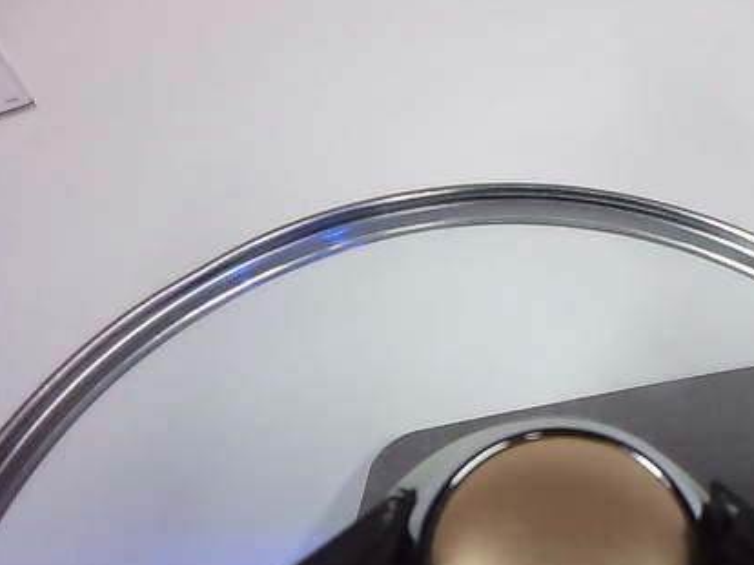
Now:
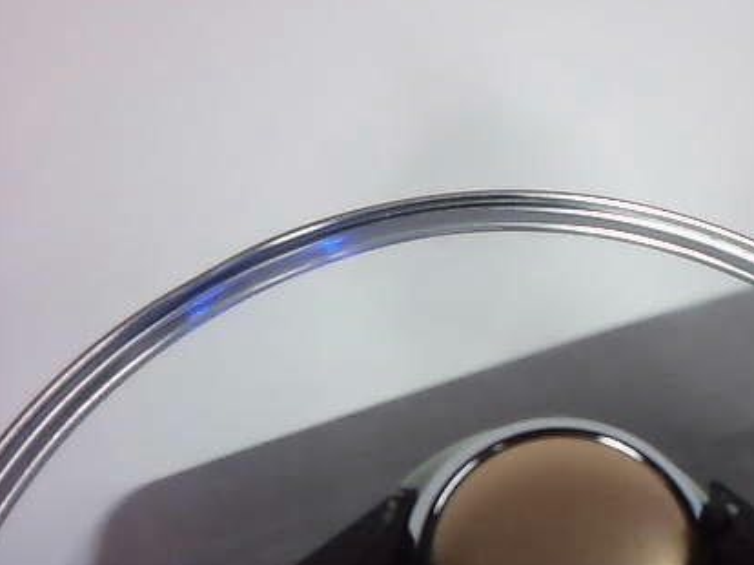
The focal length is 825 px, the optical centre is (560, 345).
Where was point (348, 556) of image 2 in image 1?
on the gripper
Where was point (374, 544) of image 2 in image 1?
on the gripper
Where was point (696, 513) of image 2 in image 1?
on the gripper
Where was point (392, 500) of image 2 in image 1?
on the gripper
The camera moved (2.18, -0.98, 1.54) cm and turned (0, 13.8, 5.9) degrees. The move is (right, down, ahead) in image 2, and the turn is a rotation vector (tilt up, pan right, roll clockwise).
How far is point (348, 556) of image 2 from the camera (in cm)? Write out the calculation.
Match in image 1: it moves with the camera, so can't triangulate
Depth ≈ 10.5 cm
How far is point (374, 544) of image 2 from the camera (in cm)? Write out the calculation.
Match in image 1: it moves with the camera, so can't triangulate
Depth ≈ 10.9 cm
